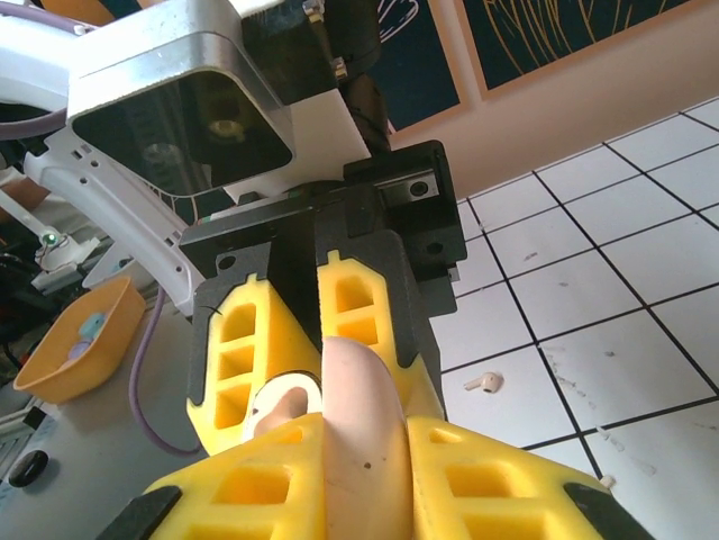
3D dist the spot at (242,149) to the orange bowl at (79,338) (millimeters): 912
viewer distance to the orange bowl at (79,338) (millimeters): 850
farthest of the spot at (424,39) and the spot at (242,149): spot at (424,39)
spatial distance the spot at (235,239) to the spot at (618,219) (millimeters): 482
the spot at (618,219) camera depth (millimeters): 495
